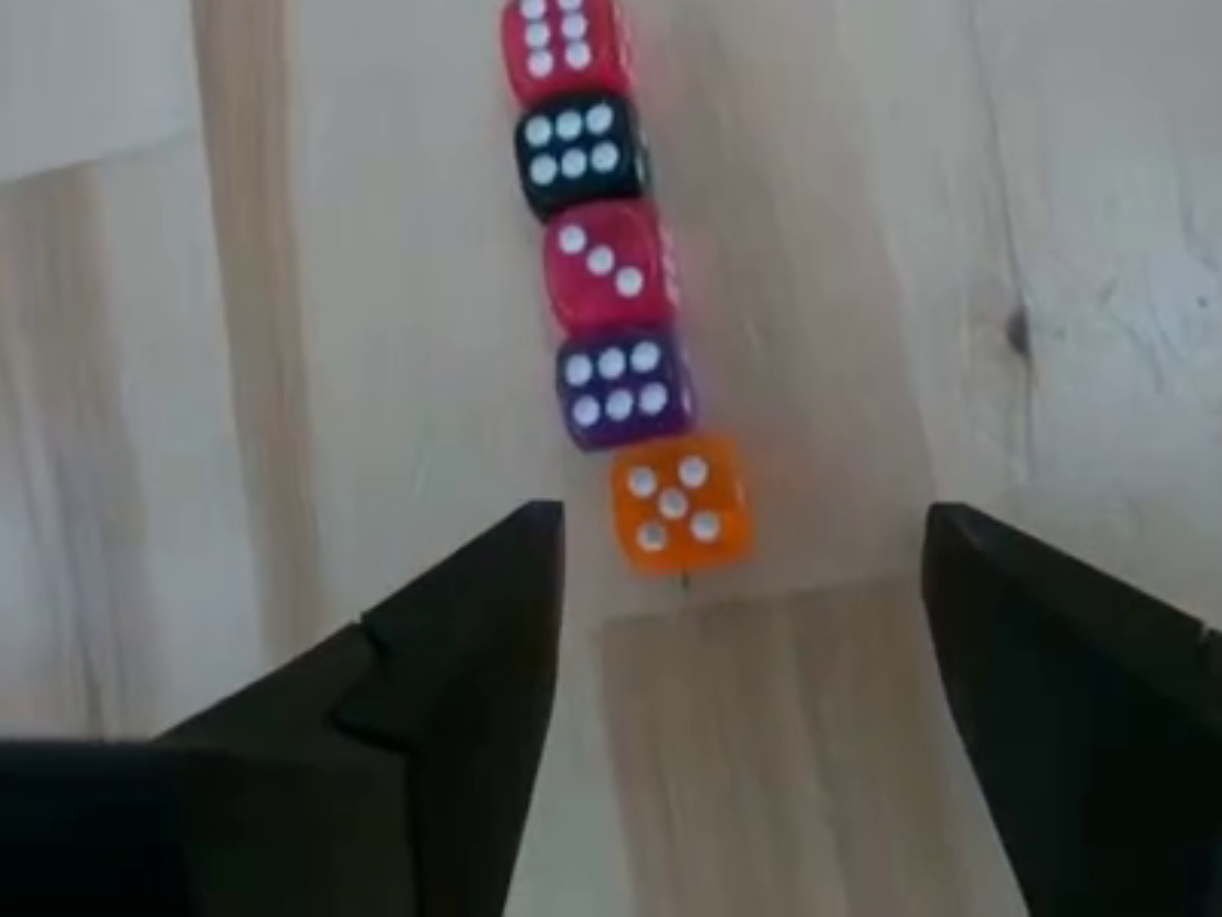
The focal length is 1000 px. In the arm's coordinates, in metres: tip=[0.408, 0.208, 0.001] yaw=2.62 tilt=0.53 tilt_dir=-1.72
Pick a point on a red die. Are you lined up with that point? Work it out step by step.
Red die: pixel (606, 246)
Where the gripper would land: (758, 543)
Offset right in the picture ≈ -0.017 m
Offset up in the picture ≈ 0.033 m
Picture right, in the arm's axes = (cos(yaw), sin(yaw)) = (cos(2.62), sin(2.62)) = (-0.867, 0.498)
Picture up, in the arm's axes = (-sin(yaw), cos(yaw)) = (-0.498, -0.867)
Move = offset right × picture right + offset up × picture up = -0.017 × (-0.867, 0.498) + 0.033 × (-0.498, -0.867) = (-0.002, -0.037) m
Target = tip + move = (0.408, 0.208) + (-0.002, -0.037) = (0.406, 0.171) m
Distance to move = √((-0.002)² + (-0.037)²) = 0.037 m
Lined up (within 0.02 m)? 0.037 ≥ 0.02, so no
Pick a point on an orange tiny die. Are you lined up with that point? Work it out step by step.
Orange tiny die: pixel (673, 475)
Where the gripper would land: (758, 543)
Offset right in the picture ≈ -0.009 m
Offset up in the picture ≈ 0.008 m
Picture right, in the arm's axes = (cos(yaw), sin(yaw)) = (cos(2.62), sin(2.62)) = (-0.867, 0.498)
Picture up, in the arm's axes = (-sin(yaw), cos(yaw)) = (-0.498, -0.867)
Move = offset right × picture right + offset up × picture up = -0.009 × (-0.867, 0.498) + 0.008 × (-0.498, -0.867) = (0.004, -0.011) m
Target = tip + move = (0.408, 0.208) + (0.004, -0.011) = (0.412, 0.197) m
Distance to move = √(0.004² + (-0.011)²) = 0.012 m
Lined up (within 0.02 m)? 0.012 < 0.02, so yes
